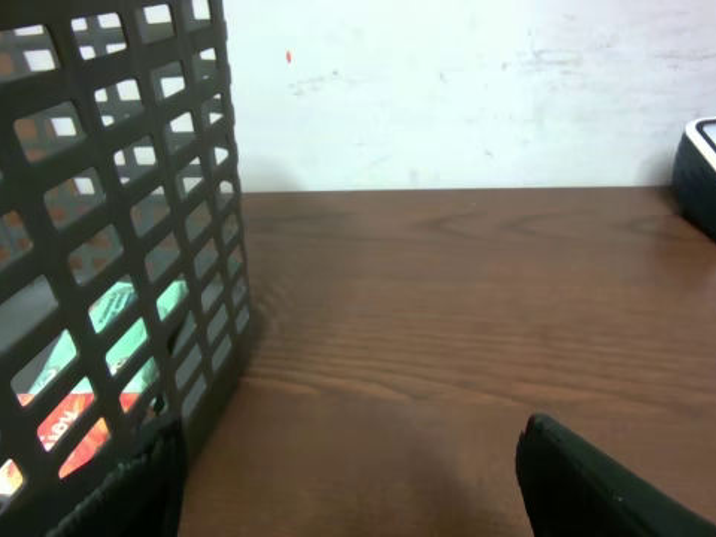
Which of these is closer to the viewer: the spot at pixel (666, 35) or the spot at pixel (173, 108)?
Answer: The spot at pixel (173, 108)
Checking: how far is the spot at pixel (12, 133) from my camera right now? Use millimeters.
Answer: 136mm
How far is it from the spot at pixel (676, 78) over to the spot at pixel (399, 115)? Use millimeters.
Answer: 290mm
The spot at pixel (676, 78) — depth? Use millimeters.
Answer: 503mm
